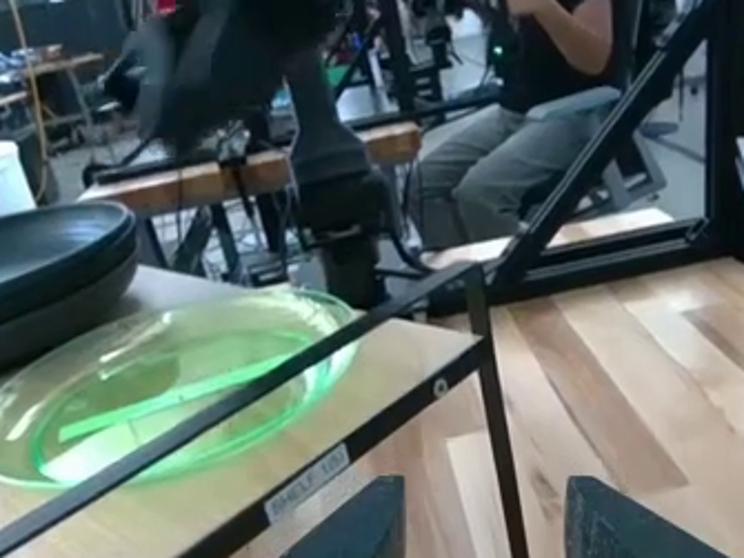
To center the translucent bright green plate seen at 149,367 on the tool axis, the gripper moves 138 mm left and 50 mm down.
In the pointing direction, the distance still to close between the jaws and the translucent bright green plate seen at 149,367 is 214 mm.
